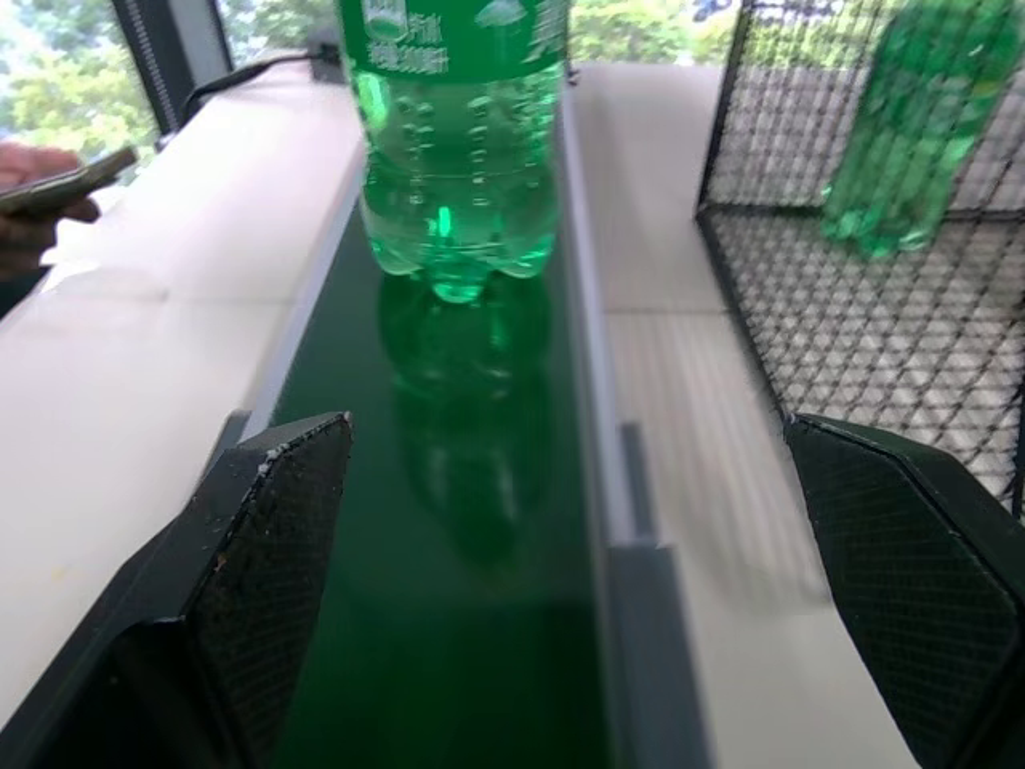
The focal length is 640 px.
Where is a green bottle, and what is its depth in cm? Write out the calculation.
Position in the image: (888, 183)
Edge pixels: (864, 91), (974, 144)
Apparent size = √((974 - 864)² + (144 - 91)²) = 122 px
True size ≈ 5.7 cm
Distance from the camera = focal length × true size / apparent size = 640 × 5.7 / 122 = 29.9 cm
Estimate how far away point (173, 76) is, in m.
0.763
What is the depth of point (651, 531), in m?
0.144
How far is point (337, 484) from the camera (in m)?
0.091
